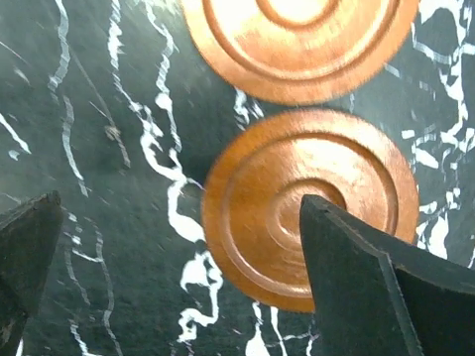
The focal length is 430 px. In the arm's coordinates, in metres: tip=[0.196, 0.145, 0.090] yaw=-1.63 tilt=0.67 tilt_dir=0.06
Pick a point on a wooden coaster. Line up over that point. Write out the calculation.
Wooden coaster: pixel (310, 151)
Spot straight below the gripper: (196, 155)
Offset right in the picture ≈ 0.057 m
Offset up in the picture ≈ 0.004 m
Picture right, in the arm's axes = (cos(yaw), sin(yaw)) = (cos(-1.63), sin(-1.63)) = (-0.059, -0.998)
Picture up, in the arm's axes = (-sin(yaw), cos(yaw)) = (0.998, -0.059)
Move = offset right × picture right + offset up × picture up = 0.057 × (-0.059, -0.998) + 0.004 × (0.998, -0.059) = (0.001, -0.057) m
Goal = tip + move = (0.196, 0.145) + (0.001, -0.057) = (0.197, 0.088) m
Distance to move = √(0.001² + (-0.057)²) = 0.057 m
Lined up before moving (within 0.02 m)? 0.057 ≥ 0.02, so no
